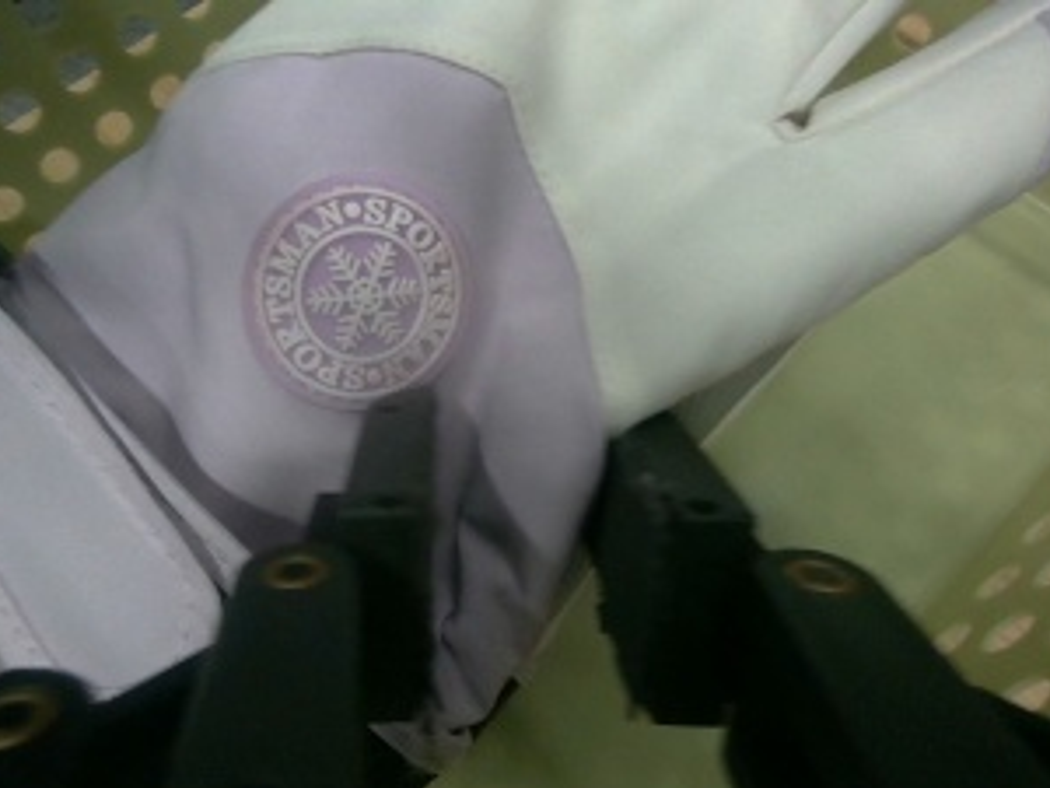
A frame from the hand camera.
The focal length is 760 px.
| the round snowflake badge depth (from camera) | 9 centimeters |
